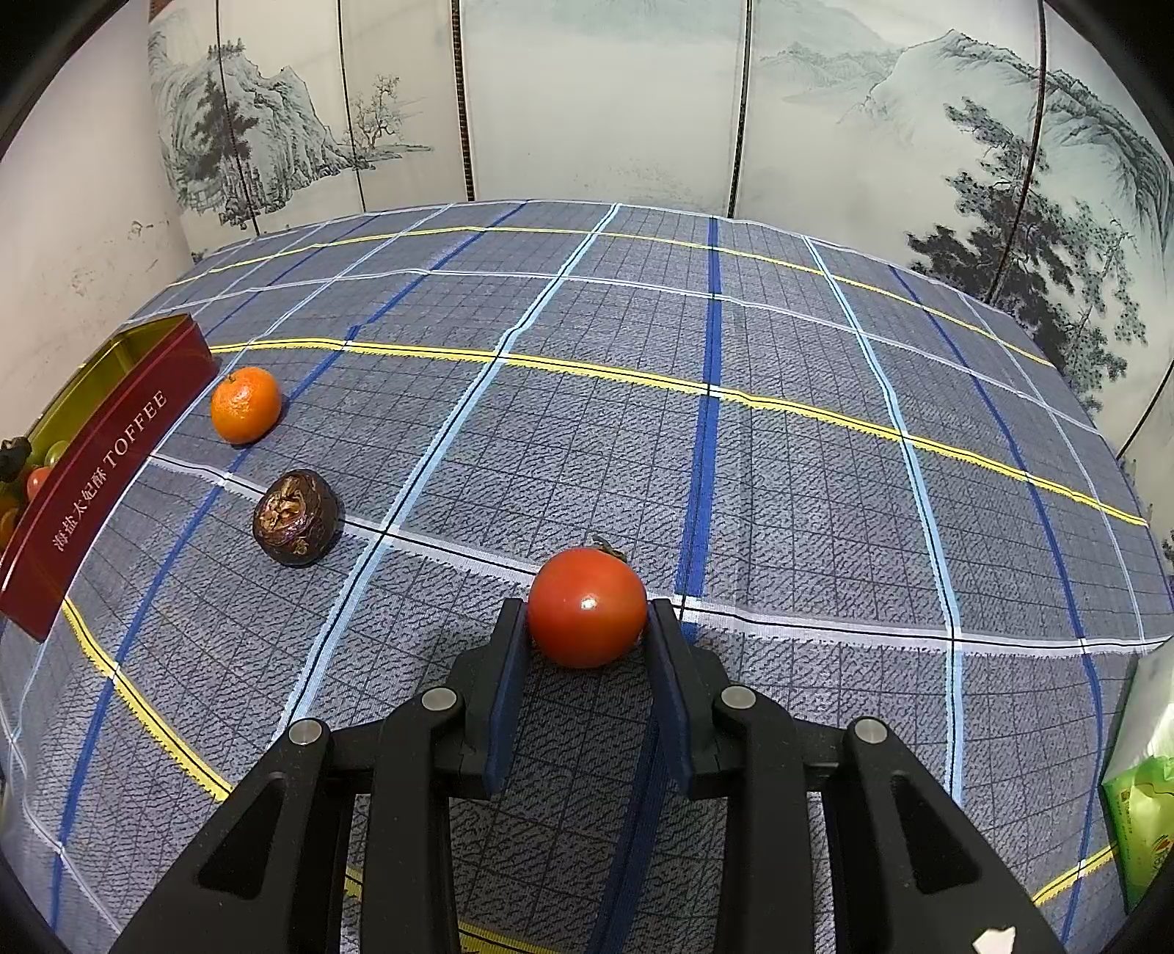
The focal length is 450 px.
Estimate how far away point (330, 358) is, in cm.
22.8
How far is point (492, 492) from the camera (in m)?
0.16
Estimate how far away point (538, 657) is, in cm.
12.2
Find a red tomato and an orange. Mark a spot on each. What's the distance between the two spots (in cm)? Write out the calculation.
Red tomato: at (588, 604), depth ≈ 10.4 cm
Orange: at (246, 402), depth ≈ 16.7 cm
Difference in the image plane ≈ 17.5 cm
Depth difference = 16.7 − 10.4 = 6.3 cm
Straight-line distance = √(difference in the image plane² + depth difference²) = √(17.5² + 6.3²) = 18.6 cm
